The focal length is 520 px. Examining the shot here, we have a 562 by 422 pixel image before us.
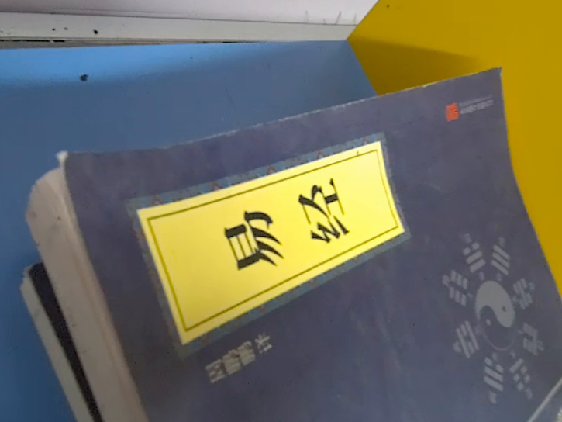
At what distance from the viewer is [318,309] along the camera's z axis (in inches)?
5.66

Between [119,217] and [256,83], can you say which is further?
[256,83]

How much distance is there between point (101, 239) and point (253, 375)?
48 mm

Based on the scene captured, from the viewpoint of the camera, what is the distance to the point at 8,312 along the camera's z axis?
139 mm

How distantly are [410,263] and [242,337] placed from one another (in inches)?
2.63

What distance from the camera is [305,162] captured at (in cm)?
15.2

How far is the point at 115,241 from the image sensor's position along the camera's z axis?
0.12m

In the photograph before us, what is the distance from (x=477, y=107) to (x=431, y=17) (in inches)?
2.12

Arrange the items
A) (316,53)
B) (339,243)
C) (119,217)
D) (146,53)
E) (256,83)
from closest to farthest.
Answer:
(119,217)
(339,243)
(146,53)
(256,83)
(316,53)

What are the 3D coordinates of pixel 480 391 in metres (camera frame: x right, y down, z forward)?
(0.066, 0.056, 0.171)

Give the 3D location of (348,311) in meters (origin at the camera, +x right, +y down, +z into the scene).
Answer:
(0.019, 0.027, 0.150)

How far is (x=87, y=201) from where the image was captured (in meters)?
0.11

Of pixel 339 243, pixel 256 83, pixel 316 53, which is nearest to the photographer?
pixel 339 243

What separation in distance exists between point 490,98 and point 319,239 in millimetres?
109

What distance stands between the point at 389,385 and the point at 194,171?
81 mm

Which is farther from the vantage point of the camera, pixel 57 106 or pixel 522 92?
pixel 522 92

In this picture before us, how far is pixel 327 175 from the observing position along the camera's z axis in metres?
0.16

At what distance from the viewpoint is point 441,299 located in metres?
0.17

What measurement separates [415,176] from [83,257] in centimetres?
11.3

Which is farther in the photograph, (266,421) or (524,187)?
(524,187)

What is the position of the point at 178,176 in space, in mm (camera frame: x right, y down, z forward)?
(-25, -8, 127)

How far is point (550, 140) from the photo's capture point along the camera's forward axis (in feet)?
0.69

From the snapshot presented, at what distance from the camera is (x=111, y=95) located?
0.611ft
